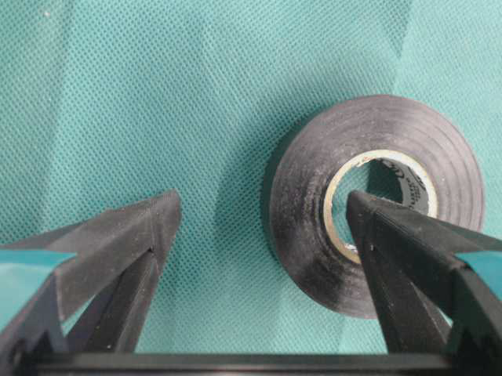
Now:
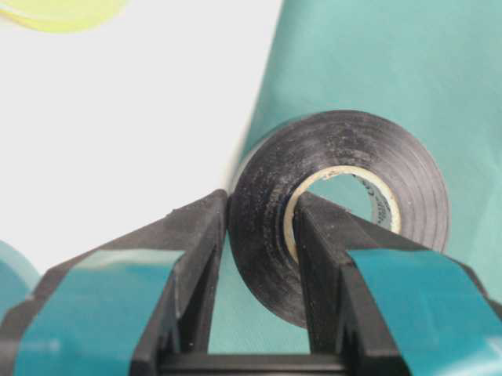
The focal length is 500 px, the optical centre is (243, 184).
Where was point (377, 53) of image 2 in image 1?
out of view
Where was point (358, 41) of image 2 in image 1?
out of view
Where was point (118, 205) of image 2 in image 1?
out of view
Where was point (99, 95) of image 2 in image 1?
out of view
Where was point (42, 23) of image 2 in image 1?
out of view
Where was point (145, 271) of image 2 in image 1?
on the gripper
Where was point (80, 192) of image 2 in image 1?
out of view
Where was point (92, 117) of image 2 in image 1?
out of view
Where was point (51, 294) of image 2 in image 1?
on the gripper
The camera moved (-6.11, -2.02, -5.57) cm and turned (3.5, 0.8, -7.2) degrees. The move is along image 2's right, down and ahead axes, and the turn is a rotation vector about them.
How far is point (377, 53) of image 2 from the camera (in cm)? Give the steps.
Match in image 1: out of view, so can't triangulate
Depth ≈ 21.7 cm
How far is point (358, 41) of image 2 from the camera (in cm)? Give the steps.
Match in image 1: out of view, so can't triangulate
Depth ≈ 21.6 cm
